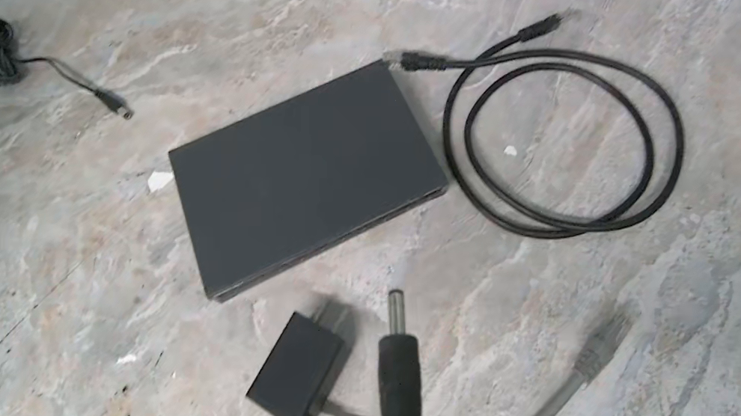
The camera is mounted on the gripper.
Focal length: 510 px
The camera sees the black barrel plug at <400, 369> at a depth of 9.3 cm.
The flat dark-grey box at <308, 174> measures 10.5 cm across.
The physical length of the flat dark-grey box at <308, 174> comes to roughly 15.9 cm.
The distance between the camera and the flat dark-grey box at <308, 174> comes out to 32.6 cm.
